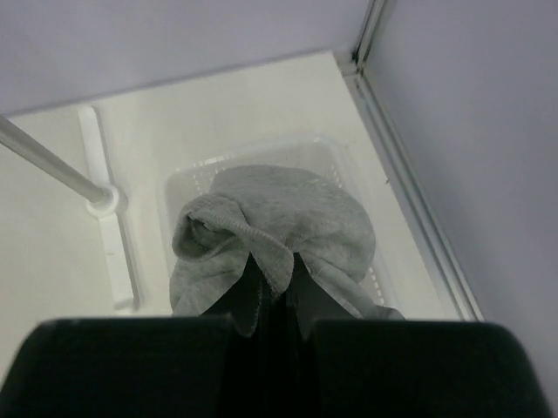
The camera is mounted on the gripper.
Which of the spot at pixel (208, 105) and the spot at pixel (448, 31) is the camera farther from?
the spot at pixel (208, 105)
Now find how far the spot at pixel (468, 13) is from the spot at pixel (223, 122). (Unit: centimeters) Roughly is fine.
40 centimetres
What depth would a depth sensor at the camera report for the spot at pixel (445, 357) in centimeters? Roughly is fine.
3 centimetres
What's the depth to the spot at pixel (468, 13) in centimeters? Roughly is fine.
44 centimetres
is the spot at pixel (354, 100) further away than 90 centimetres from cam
no
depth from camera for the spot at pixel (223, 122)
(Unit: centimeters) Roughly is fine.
62 centimetres
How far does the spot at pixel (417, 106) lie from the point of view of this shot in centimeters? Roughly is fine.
60 centimetres
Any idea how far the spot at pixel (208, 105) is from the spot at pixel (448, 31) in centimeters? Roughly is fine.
40 centimetres
